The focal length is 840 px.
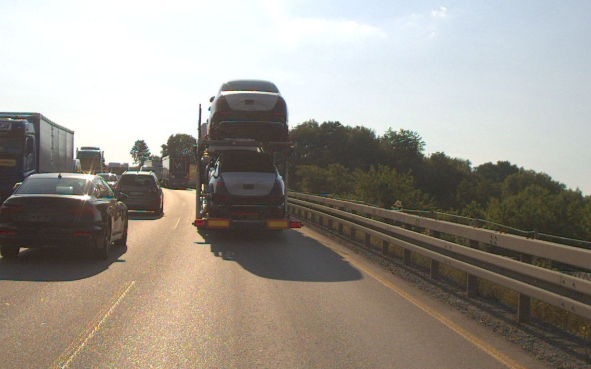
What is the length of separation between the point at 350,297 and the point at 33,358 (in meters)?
4.98

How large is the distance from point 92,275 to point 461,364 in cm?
688

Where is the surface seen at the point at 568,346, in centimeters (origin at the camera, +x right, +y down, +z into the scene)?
(256, 145, 801)

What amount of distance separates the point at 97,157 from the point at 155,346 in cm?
7311

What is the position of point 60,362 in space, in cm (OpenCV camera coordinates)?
(-189, 137, 670)

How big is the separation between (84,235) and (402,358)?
24.3 feet

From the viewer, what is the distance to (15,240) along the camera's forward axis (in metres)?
13.0

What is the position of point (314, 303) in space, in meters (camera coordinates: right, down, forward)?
(0.23, 1.37, 10.24)

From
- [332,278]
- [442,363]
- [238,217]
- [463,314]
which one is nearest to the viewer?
[442,363]

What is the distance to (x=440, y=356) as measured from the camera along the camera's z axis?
23.8ft

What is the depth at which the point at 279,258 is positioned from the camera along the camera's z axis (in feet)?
51.2

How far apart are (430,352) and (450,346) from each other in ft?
1.18

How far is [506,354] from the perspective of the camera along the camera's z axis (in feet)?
24.6

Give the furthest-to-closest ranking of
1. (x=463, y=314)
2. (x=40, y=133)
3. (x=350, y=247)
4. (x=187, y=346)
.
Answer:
(x=40, y=133), (x=350, y=247), (x=463, y=314), (x=187, y=346)

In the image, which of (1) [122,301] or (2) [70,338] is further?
(1) [122,301]

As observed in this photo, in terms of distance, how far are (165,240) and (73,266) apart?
614cm

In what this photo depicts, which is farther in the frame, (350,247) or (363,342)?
(350,247)

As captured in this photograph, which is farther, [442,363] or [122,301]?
[122,301]

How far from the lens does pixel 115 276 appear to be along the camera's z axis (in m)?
12.0

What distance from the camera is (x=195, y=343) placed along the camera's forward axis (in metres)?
7.64

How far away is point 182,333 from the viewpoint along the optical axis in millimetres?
8054

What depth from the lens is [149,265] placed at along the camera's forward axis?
1389 cm

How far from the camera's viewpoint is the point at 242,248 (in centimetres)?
1752
